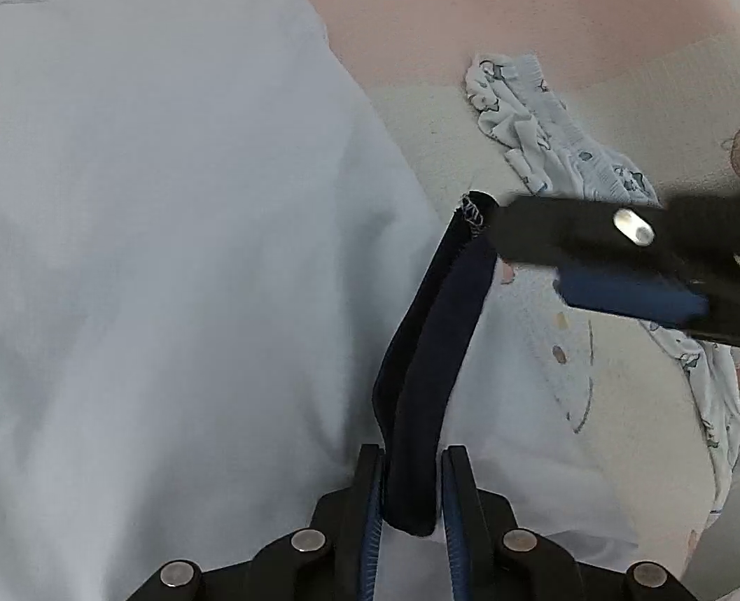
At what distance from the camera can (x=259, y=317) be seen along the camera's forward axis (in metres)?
0.129

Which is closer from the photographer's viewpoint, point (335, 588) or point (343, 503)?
point (335, 588)

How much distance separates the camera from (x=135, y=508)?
0.320ft

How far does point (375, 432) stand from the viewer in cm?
12.7

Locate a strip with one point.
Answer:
(558, 147)

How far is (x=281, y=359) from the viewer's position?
12.7 cm

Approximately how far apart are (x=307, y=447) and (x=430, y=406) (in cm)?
3.8

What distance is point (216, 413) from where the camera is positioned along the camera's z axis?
115 mm

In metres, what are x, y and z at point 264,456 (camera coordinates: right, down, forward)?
(-0.031, 0.044, 0.115)

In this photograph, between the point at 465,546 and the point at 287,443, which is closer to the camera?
the point at 465,546

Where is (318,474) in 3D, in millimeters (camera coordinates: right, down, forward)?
(-16, 50, 118)

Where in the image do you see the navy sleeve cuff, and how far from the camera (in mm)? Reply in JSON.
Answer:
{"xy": [432, 357], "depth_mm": 121}

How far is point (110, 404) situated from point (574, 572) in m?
0.125

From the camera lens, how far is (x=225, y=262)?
13.2 cm

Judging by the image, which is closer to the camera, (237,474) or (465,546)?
(465,546)

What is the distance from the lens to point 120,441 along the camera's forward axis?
10.4 centimetres

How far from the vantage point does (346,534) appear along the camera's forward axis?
79 millimetres

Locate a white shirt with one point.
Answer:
(103,252)
